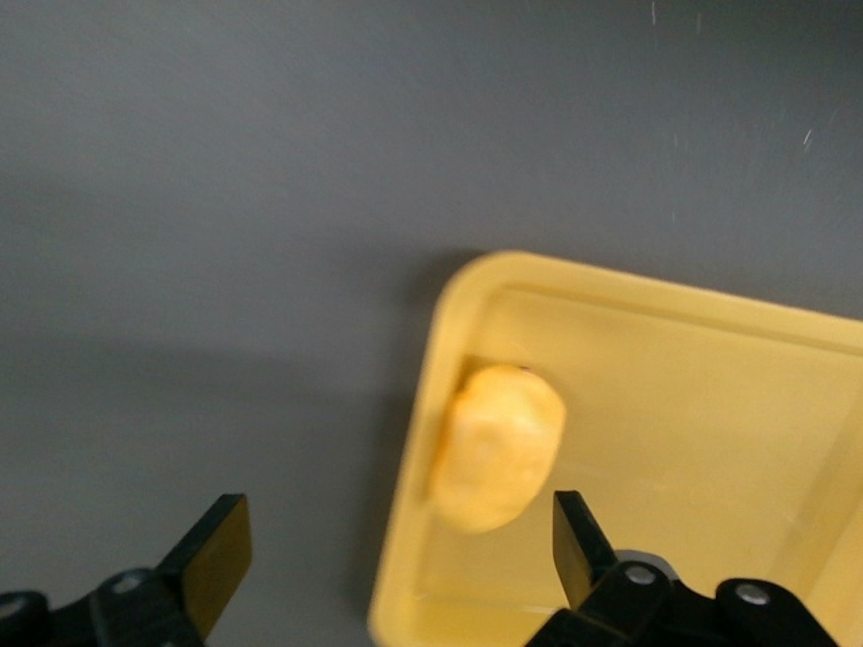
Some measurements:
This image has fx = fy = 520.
### Do you know how wide the yellowish-tan potato at pixel x=496, y=449 is (cm)?
6.1

### Work out how far the yellowish-tan potato at pixel x=496, y=449 is from the yellow-orange tray at pixel x=673, y=390. (Unit: cm)
11.0

### Longest side of the yellowish-tan potato at pixel x=496, y=449 — how long (cm)?
9.4

### What's the depth of the yellow-orange tray at pixel x=673, y=390 in this frame (cm)?
29.3

